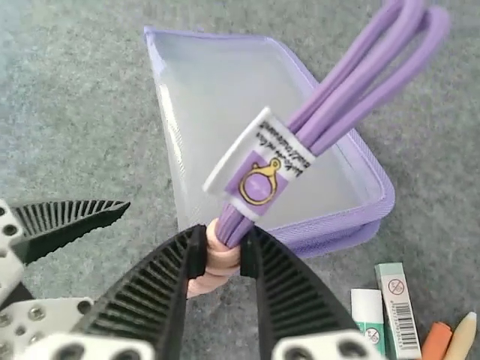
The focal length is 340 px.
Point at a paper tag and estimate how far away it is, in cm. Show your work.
Location: (267, 157)
Edges: (229, 201), (290, 132)
Apparent size = √((290 − 229)² + (201 − 132)²) = 92 px
Physical size ≈ 2.8 cm
Depth = focal length × physical size ÷ apparent size = 340 × 2.8 ÷ 92 = 10.3 cm
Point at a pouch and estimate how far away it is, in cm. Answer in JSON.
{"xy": [215, 80], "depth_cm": 31.1}
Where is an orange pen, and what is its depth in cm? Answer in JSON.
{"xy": [436, 345], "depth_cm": 21.8}
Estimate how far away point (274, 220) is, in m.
0.262
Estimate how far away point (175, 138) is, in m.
0.295
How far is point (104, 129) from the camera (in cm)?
31.5
